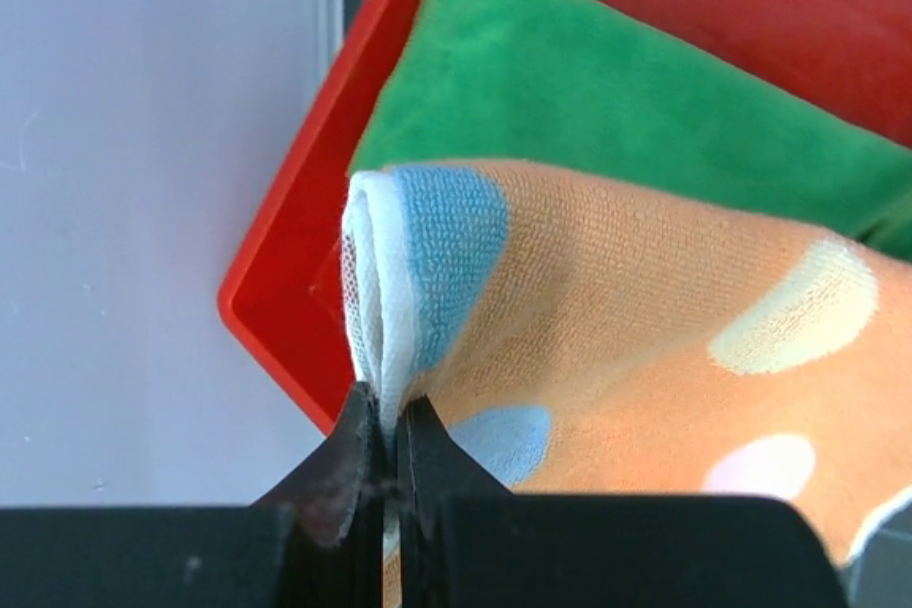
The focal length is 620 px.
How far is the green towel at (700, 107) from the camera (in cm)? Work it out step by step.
Physical size ≈ 22.1 cm
Edges: (401, 59), (881, 136)
Size in pixels = √((881 − 401)² + (136 − 59)²) = 486 px
Distance = focal length × physical size / size in pixels = 620 × 22.1 / 486 = 28.2 cm
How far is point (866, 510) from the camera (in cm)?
20.2
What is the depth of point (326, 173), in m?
0.381
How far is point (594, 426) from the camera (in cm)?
18.6
